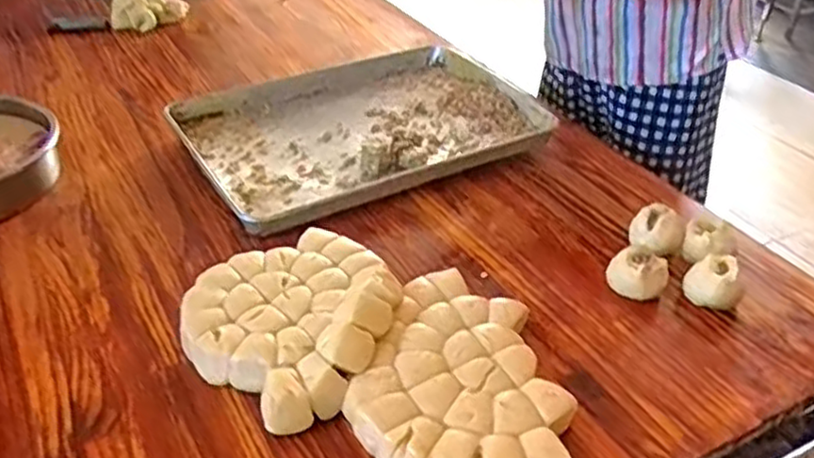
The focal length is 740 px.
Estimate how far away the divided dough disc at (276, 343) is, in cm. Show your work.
Edges: (333, 232), (211, 385)
True span ≈ 24.0 cm
Apparent span = sqrt((333 - 211)^2 + (385 - 232)^2) = 196 px
Depth = focal length * true span / apparent span = 740 * 24.0 / 196 = 90.6 cm
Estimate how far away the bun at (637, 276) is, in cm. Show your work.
Edges: (605, 273), (669, 273)
True span ≈ 8.7 cm
Apparent span = 669 - 605 = 64 px
Depth = focal length * true span / apparent span = 740 * 8.7 / 64 = 100.6 cm
